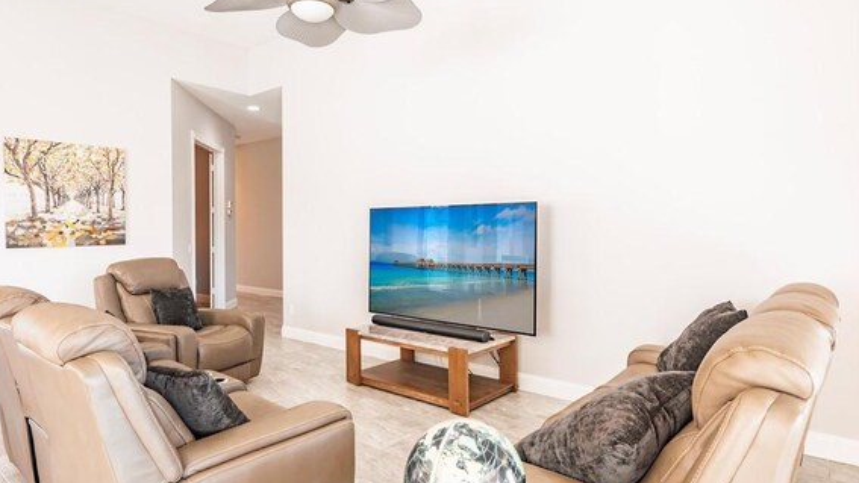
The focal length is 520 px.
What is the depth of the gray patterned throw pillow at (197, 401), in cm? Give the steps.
Opposite edges: (153, 364), (219, 432)
Actual size ≈ 30.2 cm
Size in pixels = sqrt((219 - 153)^2 + (432 - 364)^2) = 95 px
Depth = focal length * actual size / size in pixels = 520 * 30.2 / 95 = 165.3 cm
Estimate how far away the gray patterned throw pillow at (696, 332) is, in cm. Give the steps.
Opposite edges: (730, 301), (659, 371)
Actual size ≈ 42.3 cm
Size in pixels = sqrt((730 - 659)^2 + (371 - 301)^2) = 100 px
Depth = focal length * actual size / size in pixels = 520 * 42.3 / 100 = 220.0 cm
